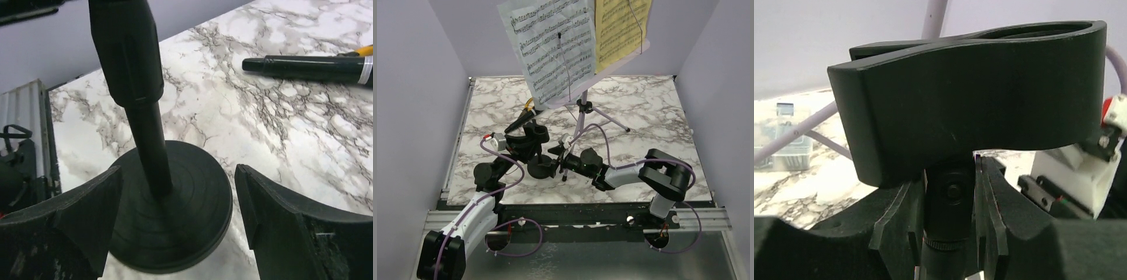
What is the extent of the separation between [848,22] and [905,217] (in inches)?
28.35

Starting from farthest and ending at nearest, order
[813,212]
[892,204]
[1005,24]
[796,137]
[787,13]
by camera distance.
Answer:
[1005,24], [787,13], [813,212], [796,137], [892,204]

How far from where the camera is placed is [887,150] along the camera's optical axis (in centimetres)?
10.0

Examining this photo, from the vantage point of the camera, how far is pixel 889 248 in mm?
73

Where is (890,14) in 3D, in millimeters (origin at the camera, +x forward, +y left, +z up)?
(802, 125, 318)

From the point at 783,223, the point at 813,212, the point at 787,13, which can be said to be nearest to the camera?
the point at 783,223

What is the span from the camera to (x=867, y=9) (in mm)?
740

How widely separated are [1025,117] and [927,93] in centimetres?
3.3

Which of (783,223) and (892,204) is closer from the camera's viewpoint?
(783,223)

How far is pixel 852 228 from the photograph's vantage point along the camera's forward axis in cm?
7.1

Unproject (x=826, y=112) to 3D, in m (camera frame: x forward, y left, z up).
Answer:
(0.373, 0.130, 0.032)

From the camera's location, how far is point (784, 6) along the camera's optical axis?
600mm

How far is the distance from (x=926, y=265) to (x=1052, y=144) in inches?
2.77

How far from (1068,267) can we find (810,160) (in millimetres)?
546

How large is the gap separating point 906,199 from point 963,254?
5.1 centimetres

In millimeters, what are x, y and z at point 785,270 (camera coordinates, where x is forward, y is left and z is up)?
(39, 18, -15)

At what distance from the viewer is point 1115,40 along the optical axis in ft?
2.33

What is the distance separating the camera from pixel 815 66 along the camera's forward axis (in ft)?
2.35

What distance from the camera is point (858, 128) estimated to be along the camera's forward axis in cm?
10.0

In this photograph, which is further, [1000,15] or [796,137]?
[1000,15]

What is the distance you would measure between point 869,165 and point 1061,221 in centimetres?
7.9

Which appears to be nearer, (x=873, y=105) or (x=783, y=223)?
(x=783, y=223)

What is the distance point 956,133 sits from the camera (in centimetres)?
10.8
